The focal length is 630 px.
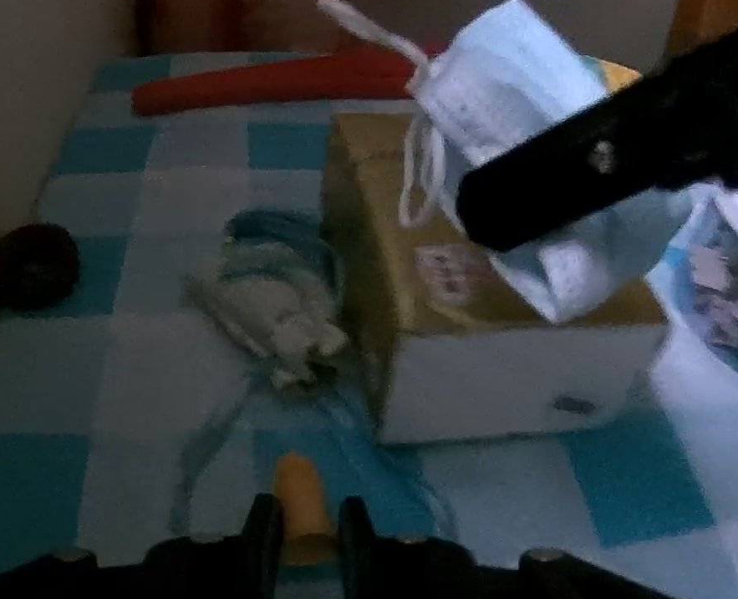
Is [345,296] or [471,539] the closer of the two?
[471,539]

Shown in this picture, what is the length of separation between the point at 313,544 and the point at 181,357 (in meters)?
0.111

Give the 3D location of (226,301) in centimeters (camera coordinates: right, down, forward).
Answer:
(-5.1, 0.0, 22.0)

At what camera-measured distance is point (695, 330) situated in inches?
10.65

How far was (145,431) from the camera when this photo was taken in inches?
7.59

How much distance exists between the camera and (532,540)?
0.182 meters

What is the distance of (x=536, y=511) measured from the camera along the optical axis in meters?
0.190

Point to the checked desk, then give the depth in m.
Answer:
(118,387), 0.205 m

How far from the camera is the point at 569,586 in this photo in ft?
0.261

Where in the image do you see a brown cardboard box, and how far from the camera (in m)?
(486, 303), 0.173 m

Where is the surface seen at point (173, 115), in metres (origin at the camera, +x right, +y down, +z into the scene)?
(-0.118, -0.116, 0.362)

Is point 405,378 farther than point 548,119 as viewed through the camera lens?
Yes

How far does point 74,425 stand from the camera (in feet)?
0.623

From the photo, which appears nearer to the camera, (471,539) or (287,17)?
(471,539)

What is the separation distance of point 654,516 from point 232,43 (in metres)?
0.544

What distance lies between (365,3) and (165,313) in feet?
1.614

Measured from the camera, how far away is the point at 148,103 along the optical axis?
357 mm

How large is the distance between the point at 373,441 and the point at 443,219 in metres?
0.076

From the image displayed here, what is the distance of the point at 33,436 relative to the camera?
184mm
